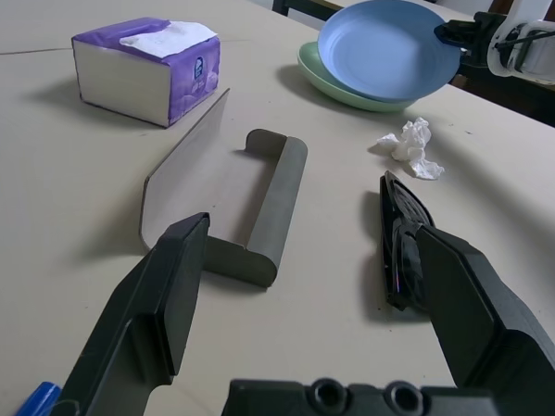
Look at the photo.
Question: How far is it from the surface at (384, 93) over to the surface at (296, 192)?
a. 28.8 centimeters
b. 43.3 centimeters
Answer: a.

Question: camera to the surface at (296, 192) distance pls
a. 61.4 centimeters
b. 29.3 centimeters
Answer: b.

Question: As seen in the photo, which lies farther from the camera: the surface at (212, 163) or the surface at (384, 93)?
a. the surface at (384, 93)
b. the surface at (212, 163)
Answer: a.

